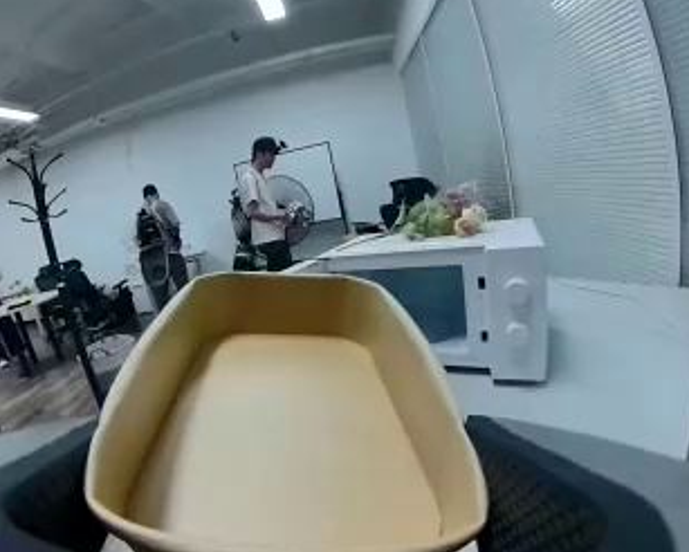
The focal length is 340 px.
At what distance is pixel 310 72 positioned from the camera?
416.3 cm

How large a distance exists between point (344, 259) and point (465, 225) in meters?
0.282

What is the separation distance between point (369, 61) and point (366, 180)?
1631 mm

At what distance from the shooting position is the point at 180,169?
4391 mm

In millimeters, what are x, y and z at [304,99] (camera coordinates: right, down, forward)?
(-496, -2392, 4253)

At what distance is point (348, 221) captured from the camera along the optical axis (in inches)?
184.23

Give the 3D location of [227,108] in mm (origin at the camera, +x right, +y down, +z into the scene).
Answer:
(-1575, -2348, 4226)

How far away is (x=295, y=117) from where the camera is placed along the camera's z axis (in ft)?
14.131

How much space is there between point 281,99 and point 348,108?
92.8 cm

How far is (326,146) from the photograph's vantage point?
172.09 inches

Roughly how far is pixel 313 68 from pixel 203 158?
1.988 m

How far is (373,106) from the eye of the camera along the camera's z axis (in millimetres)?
4292

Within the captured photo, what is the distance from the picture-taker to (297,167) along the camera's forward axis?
14.573ft

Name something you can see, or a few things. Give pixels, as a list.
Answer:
- food container (290, 447)
- white microwave (452, 288)

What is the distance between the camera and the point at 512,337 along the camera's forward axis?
627 millimetres
